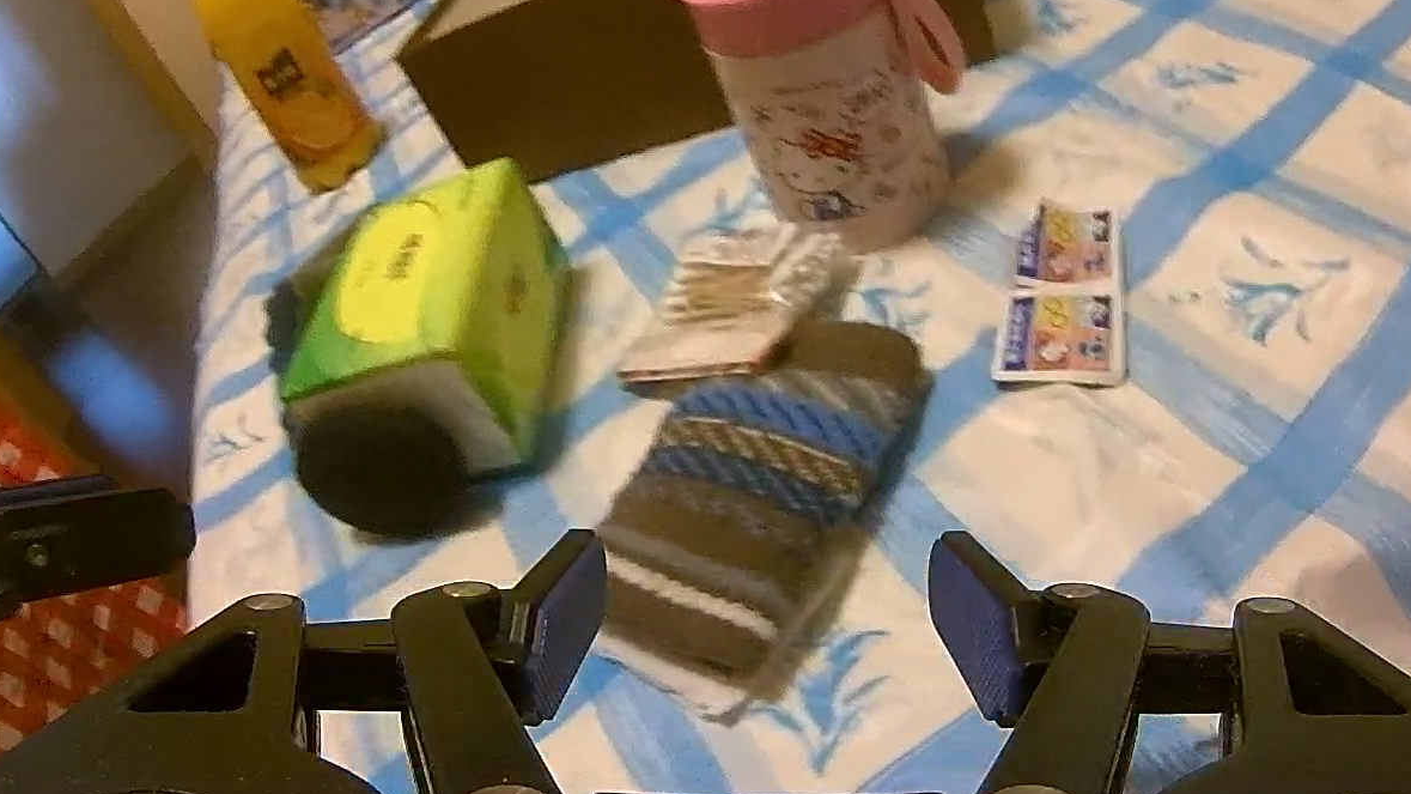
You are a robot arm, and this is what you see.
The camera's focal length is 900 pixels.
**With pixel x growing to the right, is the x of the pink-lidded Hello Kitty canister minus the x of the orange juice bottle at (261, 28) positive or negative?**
Positive.

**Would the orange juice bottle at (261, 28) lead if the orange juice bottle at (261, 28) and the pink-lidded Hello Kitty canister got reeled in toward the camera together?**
No.

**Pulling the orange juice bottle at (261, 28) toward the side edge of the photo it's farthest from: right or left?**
Right.

